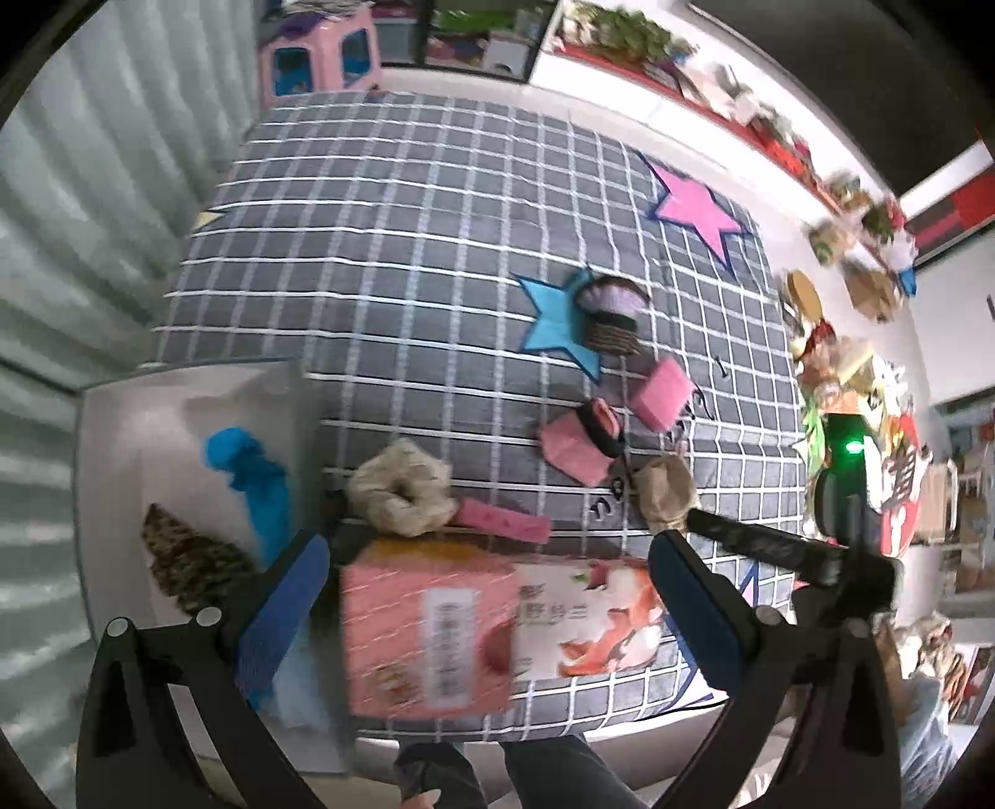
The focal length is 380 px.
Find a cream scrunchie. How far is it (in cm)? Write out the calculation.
Position in the image: (398, 492)
Edge pixels: (381, 532), (428, 453)
Size in pixels = √((428 - 381)² + (532 - 453)²) = 92 px
True size ≈ 6.5 cm
Distance = focal length · true size / size in pixels = 380 · 6.5 / 92 = 26.8 cm
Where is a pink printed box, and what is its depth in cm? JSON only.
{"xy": [448, 635], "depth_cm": 15.0}
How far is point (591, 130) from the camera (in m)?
0.421
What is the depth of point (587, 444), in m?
0.308
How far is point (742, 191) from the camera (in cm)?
135.0
